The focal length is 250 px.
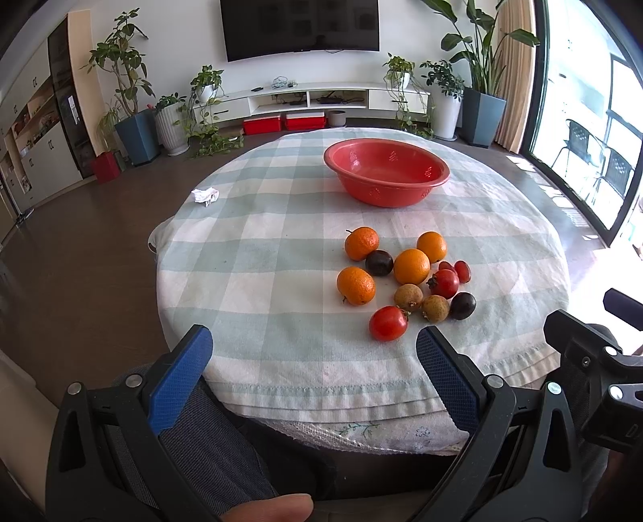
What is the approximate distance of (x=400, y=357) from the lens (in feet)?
0.639

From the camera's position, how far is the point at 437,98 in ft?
5.240

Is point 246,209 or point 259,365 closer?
point 259,365

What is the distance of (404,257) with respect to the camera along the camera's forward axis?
242 millimetres

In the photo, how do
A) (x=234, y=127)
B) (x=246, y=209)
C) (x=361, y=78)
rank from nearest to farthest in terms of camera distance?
1. (x=246, y=209)
2. (x=361, y=78)
3. (x=234, y=127)

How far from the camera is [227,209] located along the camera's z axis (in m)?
0.366

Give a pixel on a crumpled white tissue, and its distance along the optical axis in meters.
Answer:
(205, 196), 0.374 meters

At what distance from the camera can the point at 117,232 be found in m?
1.250

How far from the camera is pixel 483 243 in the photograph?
29.0 cm

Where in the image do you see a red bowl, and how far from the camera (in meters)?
[386, 171], 0.422 meters

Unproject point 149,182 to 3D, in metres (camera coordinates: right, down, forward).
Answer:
(-1.370, -0.627, 1.673)

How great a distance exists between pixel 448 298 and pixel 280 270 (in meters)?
0.185

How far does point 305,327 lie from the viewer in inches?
8.85

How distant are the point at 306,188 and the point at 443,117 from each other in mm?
2035

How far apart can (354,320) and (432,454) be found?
0.500ft

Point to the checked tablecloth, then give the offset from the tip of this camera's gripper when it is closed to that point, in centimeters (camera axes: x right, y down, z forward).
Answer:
(261, 261), offset (-6.1, -3.0, 15.7)

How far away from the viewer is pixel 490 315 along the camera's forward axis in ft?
0.693

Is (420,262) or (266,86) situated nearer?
(420,262)

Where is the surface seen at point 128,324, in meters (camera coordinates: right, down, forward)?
(-0.782, 0.284, 0.808)

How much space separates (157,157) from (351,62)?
2.113m
